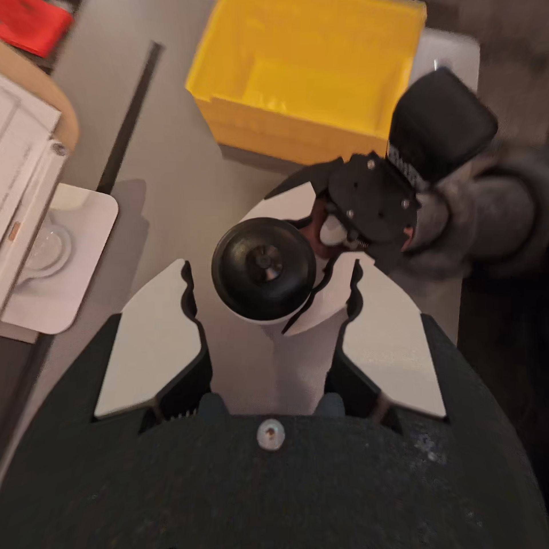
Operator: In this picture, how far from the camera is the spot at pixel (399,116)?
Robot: Approx. 113 mm
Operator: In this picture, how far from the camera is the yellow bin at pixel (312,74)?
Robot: Approx. 417 mm
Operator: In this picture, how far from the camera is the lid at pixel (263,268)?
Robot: Approx. 127 mm
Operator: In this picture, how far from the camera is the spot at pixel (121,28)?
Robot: Approx. 435 mm
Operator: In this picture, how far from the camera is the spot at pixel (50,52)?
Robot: Approx. 1234 mm
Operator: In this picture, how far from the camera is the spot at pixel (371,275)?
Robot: Approx. 105 mm
